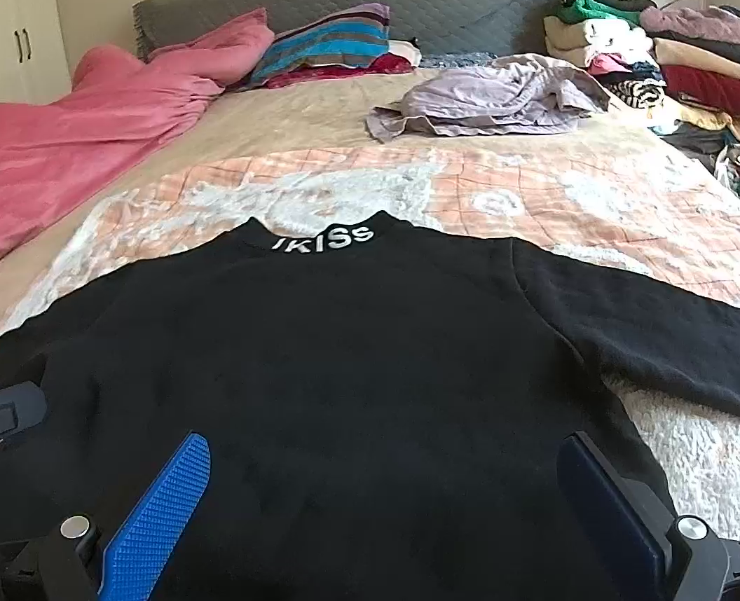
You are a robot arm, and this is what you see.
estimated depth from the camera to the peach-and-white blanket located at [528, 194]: 47.2cm
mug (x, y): Not found
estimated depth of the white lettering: 38.1cm
